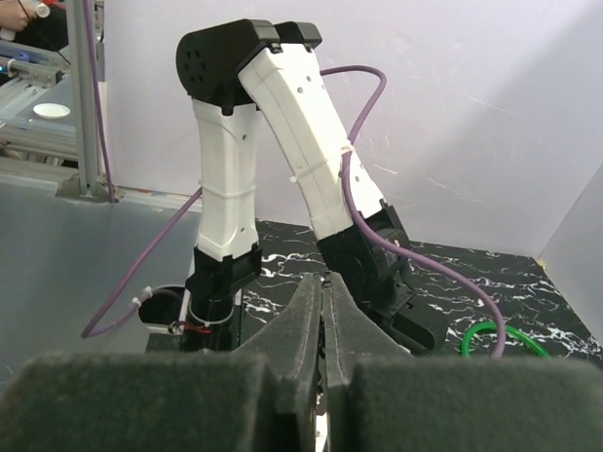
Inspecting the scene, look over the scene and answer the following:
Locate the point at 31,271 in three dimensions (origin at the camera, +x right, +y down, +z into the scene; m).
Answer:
(-0.399, 0.067, 0.647)

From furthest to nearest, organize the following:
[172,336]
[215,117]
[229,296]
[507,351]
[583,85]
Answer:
[583,85]
[507,351]
[172,336]
[229,296]
[215,117]

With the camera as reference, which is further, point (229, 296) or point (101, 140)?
point (101, 140)

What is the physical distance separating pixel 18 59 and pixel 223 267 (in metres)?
0.981

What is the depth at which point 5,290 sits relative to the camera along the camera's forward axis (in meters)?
0.610

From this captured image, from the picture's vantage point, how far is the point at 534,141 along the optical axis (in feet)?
2.780

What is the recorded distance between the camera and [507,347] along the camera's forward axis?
72.9 centimetres

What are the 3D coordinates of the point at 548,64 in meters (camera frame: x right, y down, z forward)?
(0.463, -0.302, 0.757)

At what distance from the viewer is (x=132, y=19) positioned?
69.9 centimetres

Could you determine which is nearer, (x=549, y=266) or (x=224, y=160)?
(x=224, y=160)

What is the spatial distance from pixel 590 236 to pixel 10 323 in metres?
1.066

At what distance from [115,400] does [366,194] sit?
14.89 inches

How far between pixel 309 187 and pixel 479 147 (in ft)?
1.938

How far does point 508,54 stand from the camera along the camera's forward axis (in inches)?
29.26

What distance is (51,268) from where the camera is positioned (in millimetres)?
659

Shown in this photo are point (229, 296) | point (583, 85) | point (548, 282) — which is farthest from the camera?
point (548, 282)

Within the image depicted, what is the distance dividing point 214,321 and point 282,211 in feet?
1.166

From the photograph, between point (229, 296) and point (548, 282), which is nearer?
point (229, 296)

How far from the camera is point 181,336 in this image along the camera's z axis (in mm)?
603

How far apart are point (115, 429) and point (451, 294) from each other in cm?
85.1

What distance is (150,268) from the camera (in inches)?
27.73

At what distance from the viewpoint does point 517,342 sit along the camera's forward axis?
0.744m

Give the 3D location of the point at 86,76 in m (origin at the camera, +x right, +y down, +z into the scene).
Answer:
(-0.345, -0.241, 0.698)
